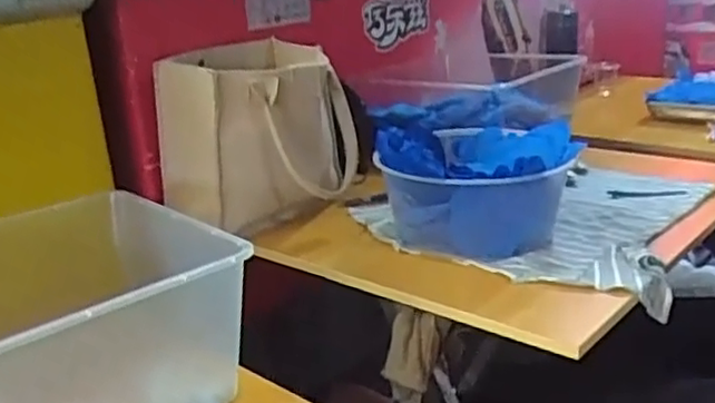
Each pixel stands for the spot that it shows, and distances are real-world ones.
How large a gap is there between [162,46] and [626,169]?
0.679m

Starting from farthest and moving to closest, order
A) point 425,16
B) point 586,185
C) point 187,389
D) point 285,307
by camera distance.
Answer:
point 425,16 > point 285,307 > point 586,185 > point 187,389

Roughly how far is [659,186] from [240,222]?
561 millimetres

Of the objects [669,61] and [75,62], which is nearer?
[75,62]

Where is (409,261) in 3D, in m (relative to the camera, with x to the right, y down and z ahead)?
(0.058, 0.067, 0.817)

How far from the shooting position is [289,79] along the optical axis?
0.850 metres

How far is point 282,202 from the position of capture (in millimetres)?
908

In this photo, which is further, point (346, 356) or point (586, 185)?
point (346, 356)

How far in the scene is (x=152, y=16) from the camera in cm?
92.4

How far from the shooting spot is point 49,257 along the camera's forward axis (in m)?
0.792

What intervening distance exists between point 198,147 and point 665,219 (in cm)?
57.2

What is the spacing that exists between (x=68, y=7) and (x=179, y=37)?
0.467 ft

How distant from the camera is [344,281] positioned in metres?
0.801

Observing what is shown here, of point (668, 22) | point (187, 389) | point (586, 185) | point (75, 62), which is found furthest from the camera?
point (668, 22)

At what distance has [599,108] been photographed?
5.504 feet

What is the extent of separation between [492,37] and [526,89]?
535 mm

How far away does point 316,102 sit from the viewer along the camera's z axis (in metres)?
0.903

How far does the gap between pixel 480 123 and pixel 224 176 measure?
16.61 inches

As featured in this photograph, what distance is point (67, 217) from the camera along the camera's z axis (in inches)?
31.22

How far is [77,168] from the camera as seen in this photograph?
992 mm

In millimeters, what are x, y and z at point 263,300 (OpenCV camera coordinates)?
(-160, 167, 1234)

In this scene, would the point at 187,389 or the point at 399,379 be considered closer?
the point at 187,389

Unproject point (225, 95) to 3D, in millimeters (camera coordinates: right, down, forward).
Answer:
(-152, -122, 835)
